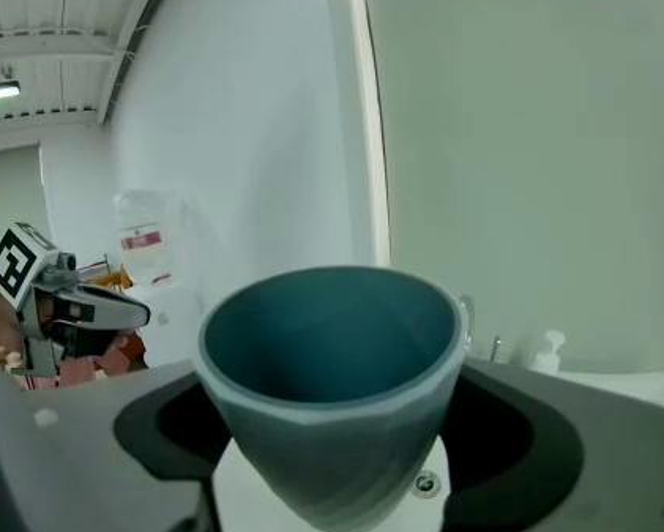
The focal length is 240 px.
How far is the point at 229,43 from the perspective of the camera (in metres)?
0.597

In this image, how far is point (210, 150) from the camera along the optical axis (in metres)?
0.815

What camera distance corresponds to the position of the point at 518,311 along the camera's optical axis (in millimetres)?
524

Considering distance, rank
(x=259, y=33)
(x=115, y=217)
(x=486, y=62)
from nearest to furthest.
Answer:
1. (x=486, y=62)
2. (x=259, y=33)
3. (x=115, y=217)

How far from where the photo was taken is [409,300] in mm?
88

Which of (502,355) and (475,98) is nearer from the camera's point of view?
(475,98)

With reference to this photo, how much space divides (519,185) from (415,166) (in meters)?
0.263

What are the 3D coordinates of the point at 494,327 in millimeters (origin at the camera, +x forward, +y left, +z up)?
(570, -438, -177)

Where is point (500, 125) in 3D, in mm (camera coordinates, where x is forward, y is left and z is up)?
(421, -394, 315)

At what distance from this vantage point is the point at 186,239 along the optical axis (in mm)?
1151

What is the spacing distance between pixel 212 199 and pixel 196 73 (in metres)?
0.583

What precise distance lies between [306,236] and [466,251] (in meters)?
0.425

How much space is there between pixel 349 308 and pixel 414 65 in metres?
0.688

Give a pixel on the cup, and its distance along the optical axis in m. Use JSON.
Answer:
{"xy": [330, 385], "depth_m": 0.109}

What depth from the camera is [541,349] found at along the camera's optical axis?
0.334 metres

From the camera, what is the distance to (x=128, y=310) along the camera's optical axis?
222mm

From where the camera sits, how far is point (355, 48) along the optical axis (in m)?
0.485

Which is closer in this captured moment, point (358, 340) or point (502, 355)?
point (358, 340)
